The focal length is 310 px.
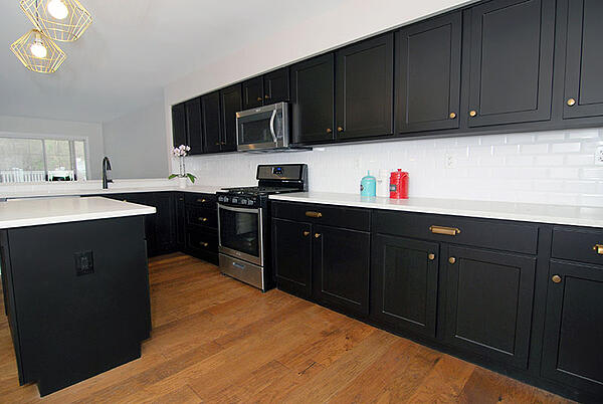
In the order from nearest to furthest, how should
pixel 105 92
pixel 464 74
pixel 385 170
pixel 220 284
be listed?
pixel 464 74 → pixel 385 170 → pixel 220 284 → pixel 105 92

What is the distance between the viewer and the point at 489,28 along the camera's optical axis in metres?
1.84

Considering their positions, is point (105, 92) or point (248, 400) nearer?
point (248, 400)

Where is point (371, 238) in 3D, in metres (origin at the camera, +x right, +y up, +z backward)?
(0.49, -0.26, -2.16)

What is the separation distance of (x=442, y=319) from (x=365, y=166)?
1442 millimetres

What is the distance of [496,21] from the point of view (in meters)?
1.82

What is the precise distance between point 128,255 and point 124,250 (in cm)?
4

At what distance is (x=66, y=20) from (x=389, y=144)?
3.22 meters

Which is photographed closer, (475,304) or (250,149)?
(475,304)

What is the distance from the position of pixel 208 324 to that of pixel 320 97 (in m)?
2.07

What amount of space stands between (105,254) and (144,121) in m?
5.40

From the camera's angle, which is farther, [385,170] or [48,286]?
[385,170]

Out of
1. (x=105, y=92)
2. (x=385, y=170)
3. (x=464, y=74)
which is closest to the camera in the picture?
(x=464, y=74)

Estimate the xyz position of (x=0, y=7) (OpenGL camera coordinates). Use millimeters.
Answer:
(-2637, 1704, -2727)

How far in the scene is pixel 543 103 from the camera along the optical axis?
1.70 meters

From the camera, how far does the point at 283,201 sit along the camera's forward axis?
2.77 meters

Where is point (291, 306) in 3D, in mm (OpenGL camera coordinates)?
(-80, -874, -2613)

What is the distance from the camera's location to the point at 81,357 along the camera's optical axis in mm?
1685

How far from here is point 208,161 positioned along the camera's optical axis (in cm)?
474

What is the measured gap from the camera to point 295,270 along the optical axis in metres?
2.72

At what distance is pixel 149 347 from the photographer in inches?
79.4

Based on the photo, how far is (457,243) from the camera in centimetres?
177

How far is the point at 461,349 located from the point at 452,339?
73 millimetres
